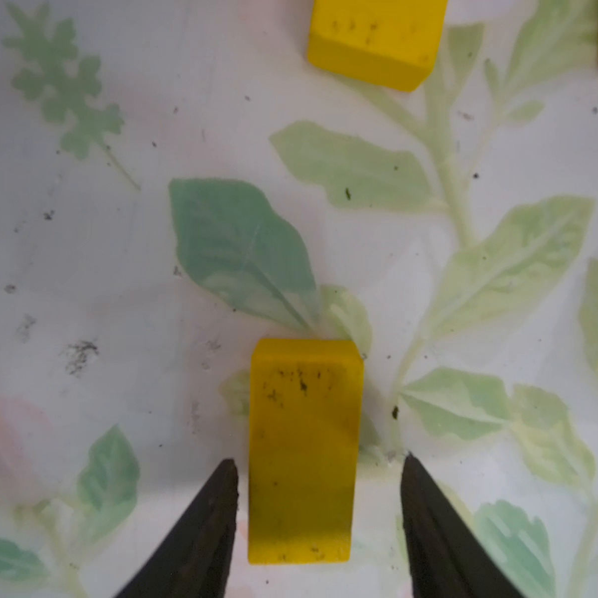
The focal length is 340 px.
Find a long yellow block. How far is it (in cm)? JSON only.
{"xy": [305, 374], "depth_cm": 8.3}
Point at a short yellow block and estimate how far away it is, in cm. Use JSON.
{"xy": [374, 40], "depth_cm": 7.4}
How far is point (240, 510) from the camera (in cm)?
10.4
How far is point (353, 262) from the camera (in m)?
0.096
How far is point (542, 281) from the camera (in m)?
0.099
